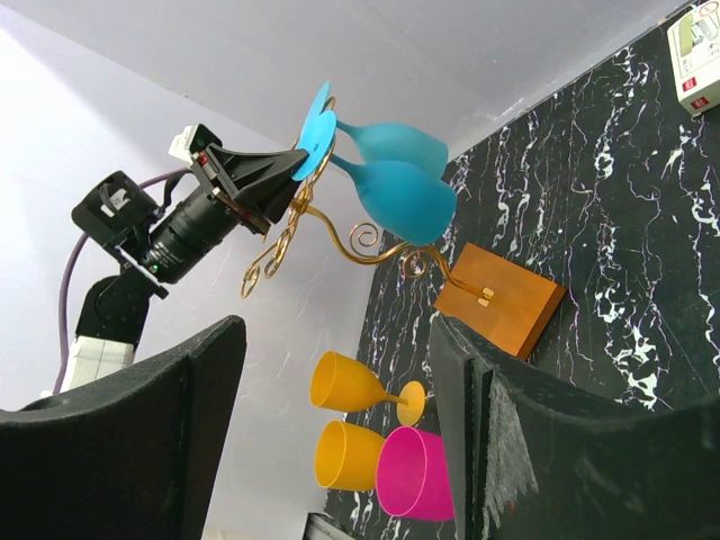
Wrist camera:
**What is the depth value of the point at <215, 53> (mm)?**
From the viewpoint of this photo, the point at <215, 53> is 809mm away.

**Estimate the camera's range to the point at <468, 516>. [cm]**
Along the camera's viewing axis, the point at <468, 516> is 10.2cm out.

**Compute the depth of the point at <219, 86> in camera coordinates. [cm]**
The distance between the lens and the point at <219, 86> is 88.1cm.

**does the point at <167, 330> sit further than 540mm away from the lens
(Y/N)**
Y

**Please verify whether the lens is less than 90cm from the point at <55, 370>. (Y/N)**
Y

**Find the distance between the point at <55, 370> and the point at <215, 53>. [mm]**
The distance of the point at <55, 370> from the point at <215, 53> is about 619mm.

